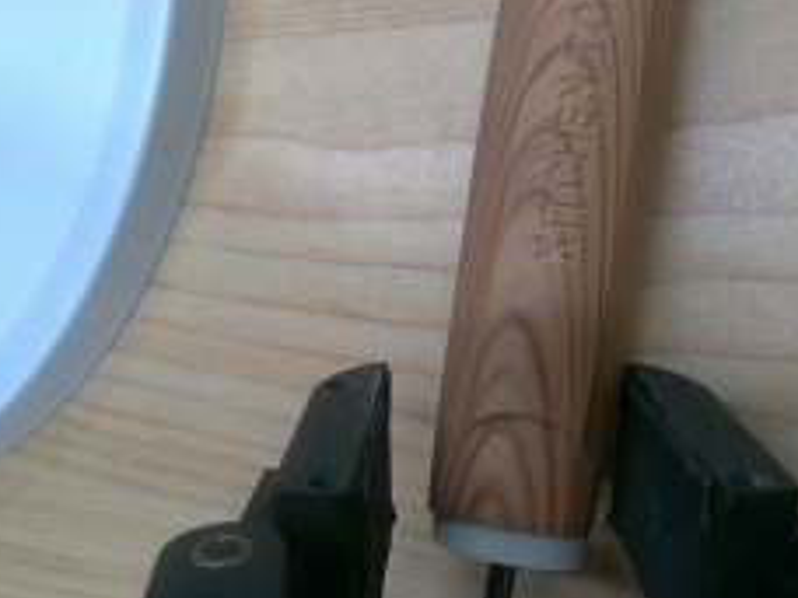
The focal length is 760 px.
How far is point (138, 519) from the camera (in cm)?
14.9
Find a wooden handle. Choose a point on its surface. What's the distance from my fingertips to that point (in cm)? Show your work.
Where the fingertips would meet: pixel (519, 459), depth ≈ 11.2 cm
Wooden handle: pixel (579, 71), depth ≈ 8.1 cm
Ahead = object depth - fingertip depth = 8.1 - 11.2 = -3.1 cm
Right of the fingertips ≈ 0.4 cm
Down from the fingertips ≈ -4.4 cm
Total distance = √(ahead² + right² + down²) = √((-3.1)² + 0.4² + (-4.4)²) = 5.4 cm
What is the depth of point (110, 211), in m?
0.134
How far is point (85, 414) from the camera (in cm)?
15.3
